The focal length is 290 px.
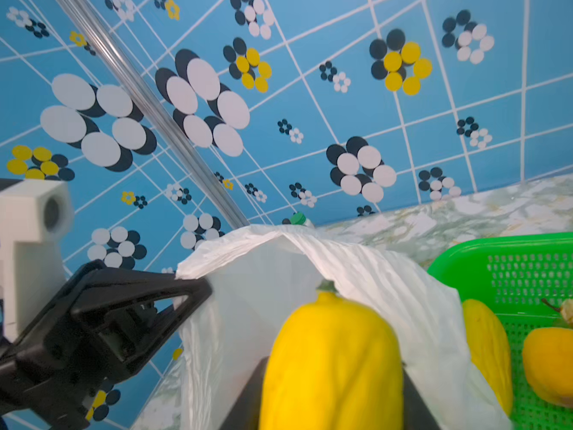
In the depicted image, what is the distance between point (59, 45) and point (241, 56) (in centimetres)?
41.8

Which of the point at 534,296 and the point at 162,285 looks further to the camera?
the point at 534,296

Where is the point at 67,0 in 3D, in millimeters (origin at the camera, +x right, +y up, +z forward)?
(-494, 459, 717)

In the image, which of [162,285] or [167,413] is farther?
[167,413]

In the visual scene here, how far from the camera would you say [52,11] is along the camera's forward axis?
71.4 centimetres

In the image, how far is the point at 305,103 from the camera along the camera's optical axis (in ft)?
2.088

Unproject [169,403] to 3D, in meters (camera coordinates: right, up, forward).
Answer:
(-0.229, -0.353, 0.623)

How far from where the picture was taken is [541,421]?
25.8cm

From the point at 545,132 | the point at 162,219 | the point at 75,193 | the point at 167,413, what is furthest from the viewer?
the point at 162,219

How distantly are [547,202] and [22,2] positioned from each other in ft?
3.587

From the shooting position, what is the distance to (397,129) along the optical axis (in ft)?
1.873

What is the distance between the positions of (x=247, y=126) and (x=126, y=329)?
0.604 m

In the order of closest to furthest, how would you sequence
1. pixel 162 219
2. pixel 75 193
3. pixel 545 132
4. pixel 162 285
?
1. pixel 162 285
2. pixel 545 132
3. pixel 75 193
4. pixel 162 219

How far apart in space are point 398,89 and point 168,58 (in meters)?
0.555

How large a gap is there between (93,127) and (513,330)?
90.5 centimetres

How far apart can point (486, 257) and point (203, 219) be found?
2.518 ft

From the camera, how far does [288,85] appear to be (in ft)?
2.067

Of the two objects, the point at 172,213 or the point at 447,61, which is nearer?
the point at 447,61

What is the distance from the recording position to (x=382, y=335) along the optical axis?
74 mm

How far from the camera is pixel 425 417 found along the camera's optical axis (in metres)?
0.065

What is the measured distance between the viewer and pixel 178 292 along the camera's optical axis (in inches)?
8.85

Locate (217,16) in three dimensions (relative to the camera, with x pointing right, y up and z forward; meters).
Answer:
(-0.140, 0.390, 0.613)

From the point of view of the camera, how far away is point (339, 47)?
53.3cm
